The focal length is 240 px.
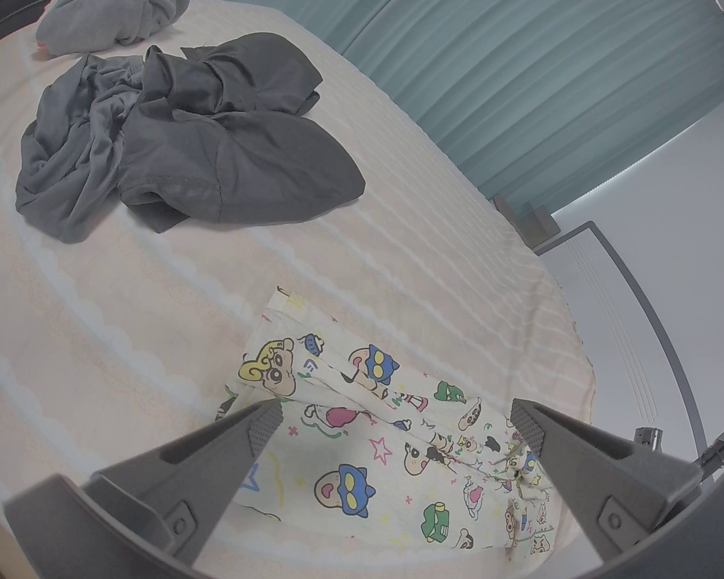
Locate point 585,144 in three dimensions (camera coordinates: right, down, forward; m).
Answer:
(1.360, -0.913, 0.983)

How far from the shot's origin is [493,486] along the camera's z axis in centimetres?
23.4

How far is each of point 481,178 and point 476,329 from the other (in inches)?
53.35

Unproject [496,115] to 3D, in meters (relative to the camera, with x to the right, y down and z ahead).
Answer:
(0.735, -0.997, 1.065)

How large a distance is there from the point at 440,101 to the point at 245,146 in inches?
53.90

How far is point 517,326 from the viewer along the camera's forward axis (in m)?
0.56

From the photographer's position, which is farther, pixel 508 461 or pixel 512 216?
pixel 512 216

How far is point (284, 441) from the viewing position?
0.498 ft

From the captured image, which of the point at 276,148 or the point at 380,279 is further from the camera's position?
the point at 380,279

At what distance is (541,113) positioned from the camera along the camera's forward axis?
963 mm

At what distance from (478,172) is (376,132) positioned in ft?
3.57

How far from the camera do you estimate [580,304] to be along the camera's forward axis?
910mm

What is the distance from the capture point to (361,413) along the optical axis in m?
0.21

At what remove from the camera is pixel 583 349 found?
655 millimetres

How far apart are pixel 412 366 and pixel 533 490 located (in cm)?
38.2

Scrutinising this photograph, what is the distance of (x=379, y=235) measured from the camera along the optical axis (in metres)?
0.36

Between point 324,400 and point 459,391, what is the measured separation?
20.2 cm

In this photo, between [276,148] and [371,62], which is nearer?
[276,148]

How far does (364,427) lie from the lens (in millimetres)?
201

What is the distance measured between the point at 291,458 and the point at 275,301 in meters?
0.12

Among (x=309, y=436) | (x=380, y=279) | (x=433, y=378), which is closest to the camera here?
(x=309, y=436)

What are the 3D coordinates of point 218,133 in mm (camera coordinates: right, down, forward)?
(-134, -139, 184)

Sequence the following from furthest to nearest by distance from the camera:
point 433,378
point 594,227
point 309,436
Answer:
point 594,227
point 433,378
point 309,436
